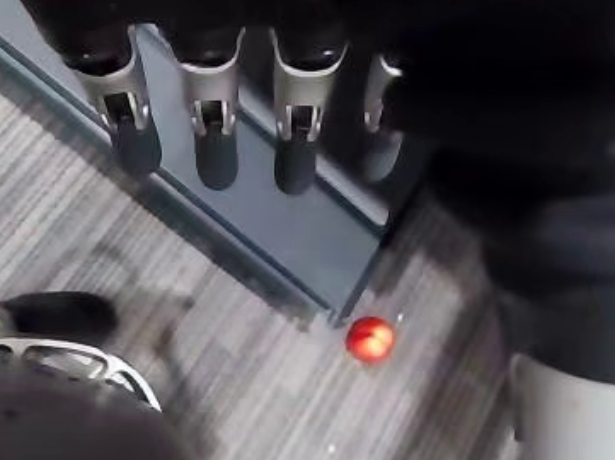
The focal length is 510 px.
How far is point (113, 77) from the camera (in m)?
0.12
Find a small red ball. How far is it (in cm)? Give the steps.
Pixel: (370, 339)
Opposite edges: (346, 339), (394, 339)
Apparent span = 394 − 346 = 48 px
Real span ≈ 4.7 cm
Depth = focal length × real span ÷ apparent span = 510 × 4.7 ÷ 48 = 49.9 cm
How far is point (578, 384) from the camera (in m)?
0.08
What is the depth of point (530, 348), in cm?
8.0
